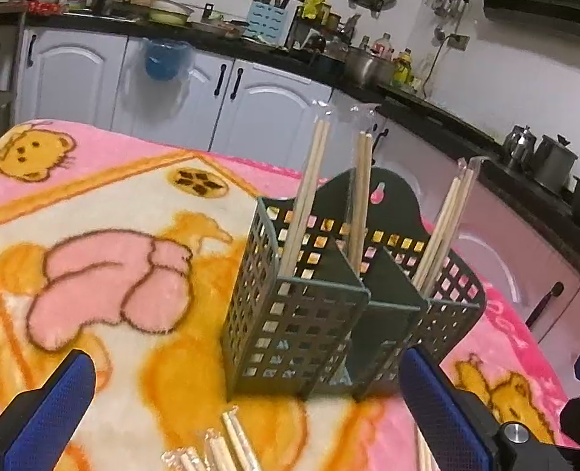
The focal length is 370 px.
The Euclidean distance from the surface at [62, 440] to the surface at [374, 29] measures 2184 mm.
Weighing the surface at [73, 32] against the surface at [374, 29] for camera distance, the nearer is the surface at [73, 32].
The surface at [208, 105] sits 1365 mm from the camera.
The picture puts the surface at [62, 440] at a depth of 77 mm.
